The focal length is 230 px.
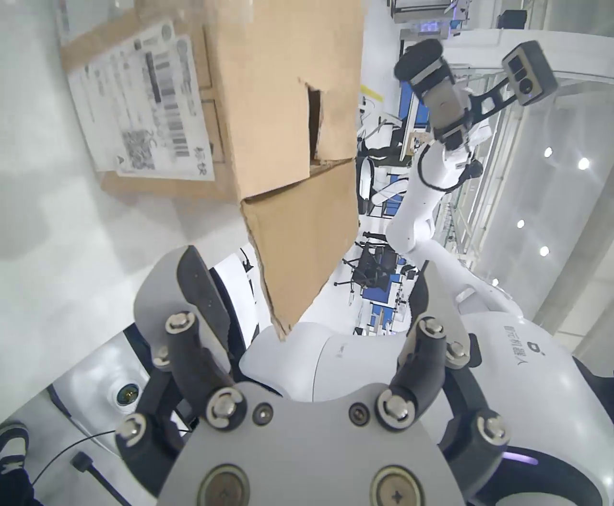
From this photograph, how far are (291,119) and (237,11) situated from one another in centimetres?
6.8

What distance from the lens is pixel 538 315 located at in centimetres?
513.0

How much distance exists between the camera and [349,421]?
0.180 ft

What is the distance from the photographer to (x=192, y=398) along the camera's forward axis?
2.47 inches

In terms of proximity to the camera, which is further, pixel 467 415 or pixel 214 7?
pixel 214 7

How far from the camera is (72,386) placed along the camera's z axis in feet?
1.419

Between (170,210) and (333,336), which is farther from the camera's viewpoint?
(333,336)

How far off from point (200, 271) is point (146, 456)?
0.069m

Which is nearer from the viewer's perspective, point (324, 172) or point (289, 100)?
point (289, 100)

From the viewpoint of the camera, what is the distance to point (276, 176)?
16.8cm

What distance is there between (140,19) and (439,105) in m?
0.331

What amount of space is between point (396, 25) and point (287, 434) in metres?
6.189

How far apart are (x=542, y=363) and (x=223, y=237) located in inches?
19.18

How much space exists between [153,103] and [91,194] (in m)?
0.123

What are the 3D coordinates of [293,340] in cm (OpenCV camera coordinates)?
(-3.9, 18.2, 47.4)

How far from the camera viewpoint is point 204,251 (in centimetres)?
32.7

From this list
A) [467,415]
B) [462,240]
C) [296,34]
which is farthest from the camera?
[462,240]

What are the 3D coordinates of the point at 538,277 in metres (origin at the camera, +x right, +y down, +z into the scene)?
(5.376, 0.580, 5.151)

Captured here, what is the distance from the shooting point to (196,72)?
114mm

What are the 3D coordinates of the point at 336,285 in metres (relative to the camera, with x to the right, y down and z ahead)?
(0.381, 0.511, 3.587)

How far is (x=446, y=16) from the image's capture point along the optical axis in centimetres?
364.3

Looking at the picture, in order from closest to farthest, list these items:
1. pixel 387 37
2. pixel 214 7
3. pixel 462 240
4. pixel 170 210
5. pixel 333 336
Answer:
pixel 214 7, pixel 170 210, pixel 333 336, pixel 387 37, pixel 462 240

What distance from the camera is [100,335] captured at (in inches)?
8.58
